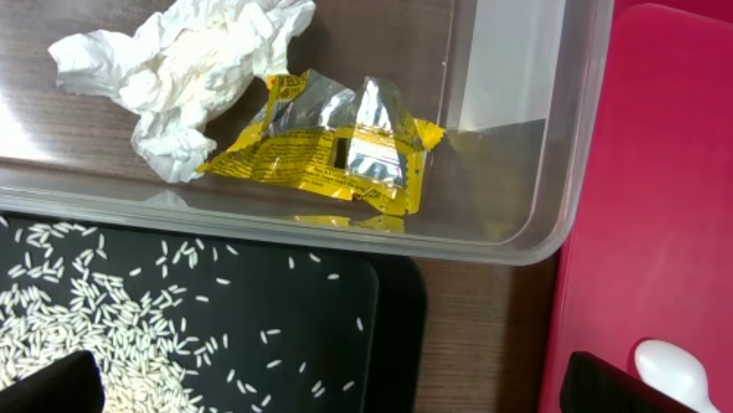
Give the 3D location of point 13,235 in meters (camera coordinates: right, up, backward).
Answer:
(-0.155, -0.013, -0.198)

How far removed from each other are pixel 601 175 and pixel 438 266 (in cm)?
10.9

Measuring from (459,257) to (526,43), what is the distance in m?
0.094

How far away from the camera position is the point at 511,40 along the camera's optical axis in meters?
0.199

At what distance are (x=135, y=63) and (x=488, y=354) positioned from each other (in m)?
0.222

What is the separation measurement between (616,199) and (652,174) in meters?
0.029

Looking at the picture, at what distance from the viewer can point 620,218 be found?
0.916 feet

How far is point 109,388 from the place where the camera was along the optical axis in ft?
0.684

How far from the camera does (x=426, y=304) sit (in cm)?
24.7

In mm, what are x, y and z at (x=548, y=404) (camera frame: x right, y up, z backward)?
(100, -109, -268)

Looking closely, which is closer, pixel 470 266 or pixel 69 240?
pixel 69 240

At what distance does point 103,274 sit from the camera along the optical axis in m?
0.207

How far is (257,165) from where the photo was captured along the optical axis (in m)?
0.192

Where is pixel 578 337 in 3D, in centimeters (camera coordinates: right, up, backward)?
(11.8, -7.3, -27.3)

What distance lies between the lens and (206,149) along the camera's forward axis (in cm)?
18.9

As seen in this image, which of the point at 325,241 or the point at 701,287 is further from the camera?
the point at 701,287

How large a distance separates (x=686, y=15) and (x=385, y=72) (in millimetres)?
190

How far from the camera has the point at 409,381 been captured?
24.7 centimetres

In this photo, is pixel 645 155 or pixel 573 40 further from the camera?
pixel 645 155

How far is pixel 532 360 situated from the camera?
0.268m

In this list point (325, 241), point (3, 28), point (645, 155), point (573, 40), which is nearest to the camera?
point (325, 241)

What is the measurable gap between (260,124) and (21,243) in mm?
121

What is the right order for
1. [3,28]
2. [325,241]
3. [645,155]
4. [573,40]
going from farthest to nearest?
[645,155] → [3,28] → [573,40] → [325,241]
